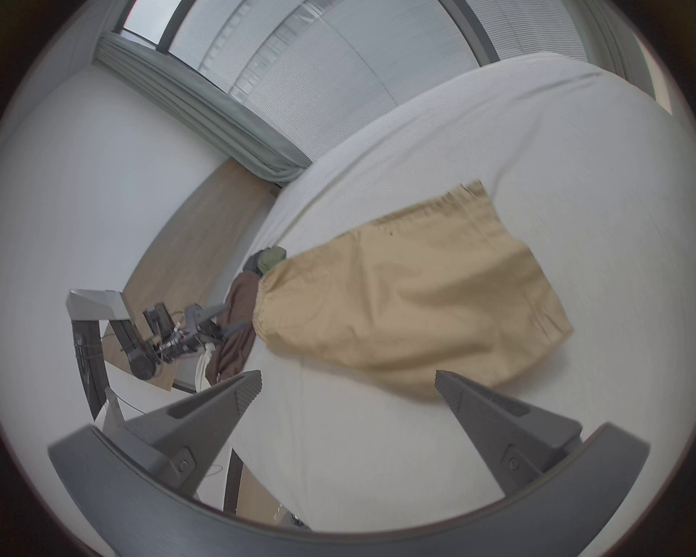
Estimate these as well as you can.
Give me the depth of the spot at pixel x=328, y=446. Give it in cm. The camera is 18.4 cm from the spot at pixel x=328, y=446.
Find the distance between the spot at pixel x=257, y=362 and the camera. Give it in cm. Around 38.8 cm.
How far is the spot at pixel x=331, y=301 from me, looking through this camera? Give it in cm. About 27.7 cm from the camera.
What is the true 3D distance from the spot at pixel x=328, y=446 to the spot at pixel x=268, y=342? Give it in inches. The distance is about 8.7 in.
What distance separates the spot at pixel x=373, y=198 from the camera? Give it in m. 0.393 m from the camera.
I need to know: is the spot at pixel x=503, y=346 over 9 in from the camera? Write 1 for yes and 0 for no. 0
